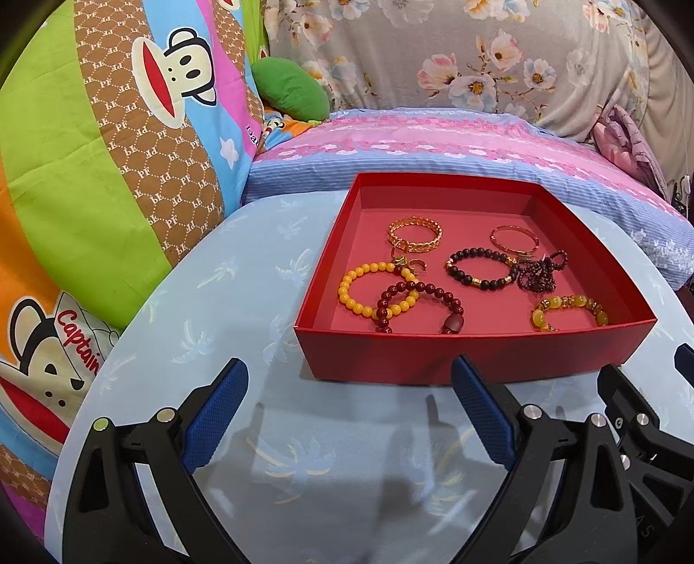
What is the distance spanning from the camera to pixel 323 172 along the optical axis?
43.3 centimetres

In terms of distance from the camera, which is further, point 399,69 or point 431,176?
point 399,69

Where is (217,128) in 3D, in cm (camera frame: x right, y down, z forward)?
(-21.7, -25.5, 35.3)

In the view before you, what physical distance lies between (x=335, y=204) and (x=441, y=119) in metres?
0.747

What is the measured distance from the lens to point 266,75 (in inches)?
25.21

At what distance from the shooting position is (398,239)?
0.251 m

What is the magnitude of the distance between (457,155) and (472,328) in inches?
14.54

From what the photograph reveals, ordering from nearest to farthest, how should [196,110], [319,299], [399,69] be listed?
[319,299], [196,110], [399,69]

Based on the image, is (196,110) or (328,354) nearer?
(328,354)

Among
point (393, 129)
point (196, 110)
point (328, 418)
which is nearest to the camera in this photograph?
point (328, 418)

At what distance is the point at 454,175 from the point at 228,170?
34.4 centimetres

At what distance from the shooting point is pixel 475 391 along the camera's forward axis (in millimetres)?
82

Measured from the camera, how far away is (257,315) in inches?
8.15

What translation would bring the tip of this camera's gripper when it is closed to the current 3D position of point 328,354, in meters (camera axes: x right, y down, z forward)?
(-0.010, 0.002, 0.003)

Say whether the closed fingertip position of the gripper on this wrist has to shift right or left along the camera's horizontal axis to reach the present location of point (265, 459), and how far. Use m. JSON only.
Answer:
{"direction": "left", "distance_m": 0.045}

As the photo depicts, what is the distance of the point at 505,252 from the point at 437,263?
80 millimetres

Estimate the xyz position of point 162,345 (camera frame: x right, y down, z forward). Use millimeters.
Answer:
(-160, 56, 185)

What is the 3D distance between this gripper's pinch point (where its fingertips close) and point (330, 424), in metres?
0.046

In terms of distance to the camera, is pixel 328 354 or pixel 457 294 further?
pixel 457 294

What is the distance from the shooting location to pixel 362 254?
25.2 centimetres

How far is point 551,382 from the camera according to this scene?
0.414ft

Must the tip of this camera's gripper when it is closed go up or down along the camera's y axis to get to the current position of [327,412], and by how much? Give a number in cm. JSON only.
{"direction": "down", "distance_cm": 4.0}

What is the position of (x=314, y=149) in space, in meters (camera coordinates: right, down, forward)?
(-0.067, -0.269, 0.495)

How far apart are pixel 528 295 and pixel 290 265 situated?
22.0cm

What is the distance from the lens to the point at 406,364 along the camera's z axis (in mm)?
129

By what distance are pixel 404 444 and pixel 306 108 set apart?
0.940 m

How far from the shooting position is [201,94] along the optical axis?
0.302 metres
